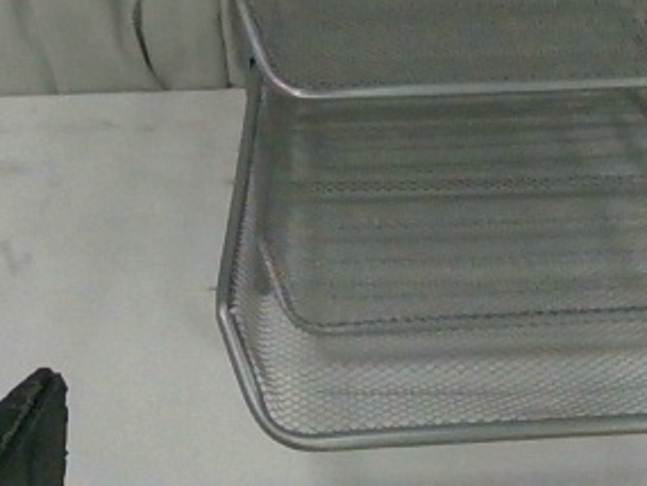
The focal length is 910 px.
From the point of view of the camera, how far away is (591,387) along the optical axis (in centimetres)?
34.0

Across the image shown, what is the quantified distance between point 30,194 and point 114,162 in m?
0.064

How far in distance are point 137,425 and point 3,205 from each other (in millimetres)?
237

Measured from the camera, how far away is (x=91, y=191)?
0.631 metres

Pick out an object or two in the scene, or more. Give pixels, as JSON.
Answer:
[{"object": "silver three-tier wire-mesh rack", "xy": [509, 137]}]

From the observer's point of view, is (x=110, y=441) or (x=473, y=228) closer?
(x=110, y=441)

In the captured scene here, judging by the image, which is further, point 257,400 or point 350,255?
point 350,255

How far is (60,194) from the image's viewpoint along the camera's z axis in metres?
0.629

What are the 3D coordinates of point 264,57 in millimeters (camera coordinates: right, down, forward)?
(-25, -80, 387)

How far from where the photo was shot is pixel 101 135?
27.35 inches

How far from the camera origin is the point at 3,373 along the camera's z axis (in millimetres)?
492

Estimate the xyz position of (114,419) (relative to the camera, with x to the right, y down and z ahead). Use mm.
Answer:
(-105, 88, 462)

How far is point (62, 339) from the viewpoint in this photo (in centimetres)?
51.2

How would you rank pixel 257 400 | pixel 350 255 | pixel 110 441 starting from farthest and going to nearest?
1. pixel 350 255
2. pixel 110 441
3. pixel 257 400

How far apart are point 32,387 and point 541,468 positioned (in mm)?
370

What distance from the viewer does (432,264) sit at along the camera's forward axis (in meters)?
0.553

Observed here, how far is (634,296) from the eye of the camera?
1.713 feet

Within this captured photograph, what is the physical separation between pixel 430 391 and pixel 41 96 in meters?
0.525
